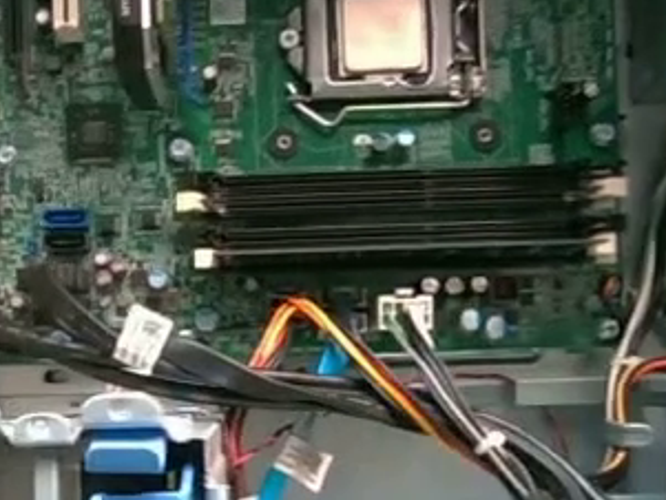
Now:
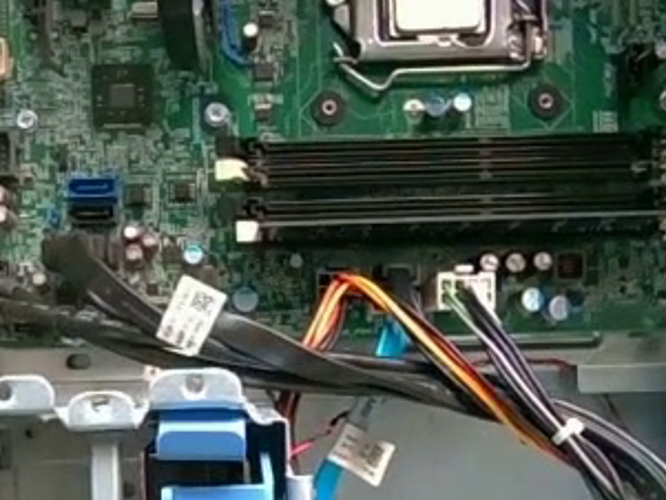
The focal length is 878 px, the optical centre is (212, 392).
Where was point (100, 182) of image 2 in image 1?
[73, 213]
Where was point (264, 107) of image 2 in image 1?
[224, 142]
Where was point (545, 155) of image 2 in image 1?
[482, 186]
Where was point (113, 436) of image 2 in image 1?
[51, 452]
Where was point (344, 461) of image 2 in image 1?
[289, 469]
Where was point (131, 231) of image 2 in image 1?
[101, 257]
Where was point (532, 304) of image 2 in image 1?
[470, 324]
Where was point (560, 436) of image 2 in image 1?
[481, 448]
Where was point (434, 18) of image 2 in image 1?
[380, 59]
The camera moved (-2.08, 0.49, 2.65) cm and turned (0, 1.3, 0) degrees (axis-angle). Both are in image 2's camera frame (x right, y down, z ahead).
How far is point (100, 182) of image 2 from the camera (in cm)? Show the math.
Same point in image 1: (73, 213)
Lens distortion: small
With the camera's turn undone = (73, 213) rotated by (0, -1.3, 0) degrees = (53, 212)
Parallax in x = 53 - 100 = -47 px
Pixels from centre = 53 - 212 = -159 px
Depth = (focal length · move right - pixels from centre · move ahead) / parallax = (878 · (-2.08) - (-159) · 2.65) / (-47) = (-1826.24 - (-421.35)) / (-47) = -1404.89 / (-47) = 29.9 cm
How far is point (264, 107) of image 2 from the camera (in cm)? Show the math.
Same point in image 1: (224, 142)
Lens distortion: small
With the camera's turn undone = (224, 142) rotated by (0, -1.3, 0) degrees = (204, 142)
Parallax in x = 204 - 264 = -60 px
Pixels from centre = 204 - 212 = -8 px
Depth = (focal length · move right - pixels from centre · move ahead) / parallax = (878 · (-2.08) - (-8) · 2.65) / (-60) = (-1826.24 - (-21.2)) / (-60) = -1805.04 / (-60) = 30.1 cm
